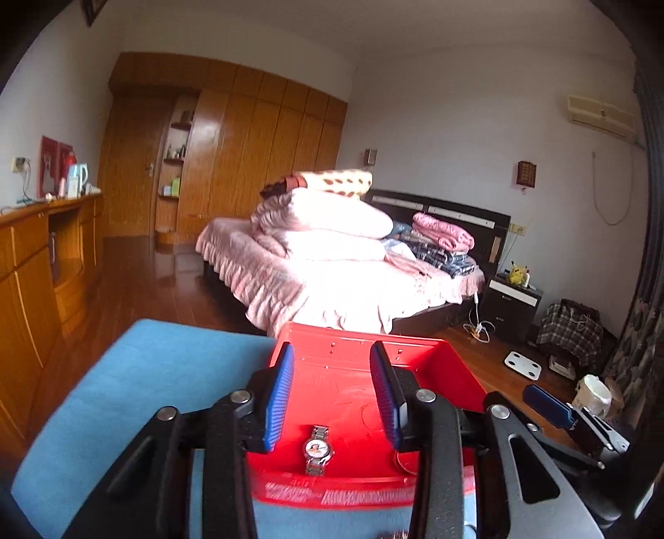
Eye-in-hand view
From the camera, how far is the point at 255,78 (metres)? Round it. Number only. 2.51
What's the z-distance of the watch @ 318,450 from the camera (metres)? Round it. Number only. 0.21
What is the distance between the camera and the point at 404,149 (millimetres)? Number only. 2813
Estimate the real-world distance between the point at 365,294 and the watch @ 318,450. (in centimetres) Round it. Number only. 90
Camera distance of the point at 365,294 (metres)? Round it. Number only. 1.09
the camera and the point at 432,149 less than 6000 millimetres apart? yes
